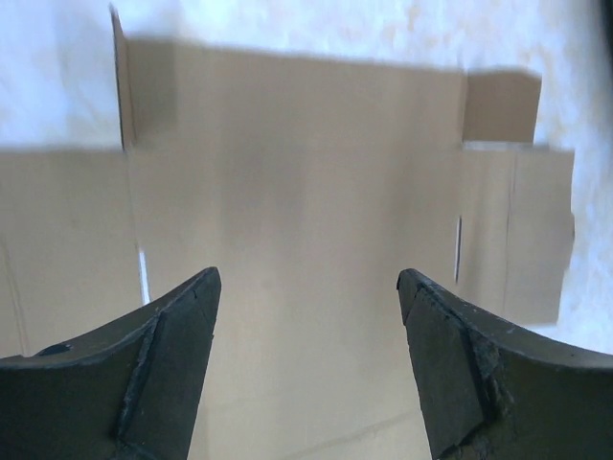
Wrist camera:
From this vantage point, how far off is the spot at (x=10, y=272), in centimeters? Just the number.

19.9

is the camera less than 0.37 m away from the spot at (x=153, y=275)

yes

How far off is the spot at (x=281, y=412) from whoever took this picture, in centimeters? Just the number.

28.5

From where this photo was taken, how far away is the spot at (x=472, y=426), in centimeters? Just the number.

8.3

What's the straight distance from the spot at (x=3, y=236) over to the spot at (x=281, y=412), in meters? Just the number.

0.215

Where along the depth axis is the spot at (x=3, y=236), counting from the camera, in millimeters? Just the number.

195

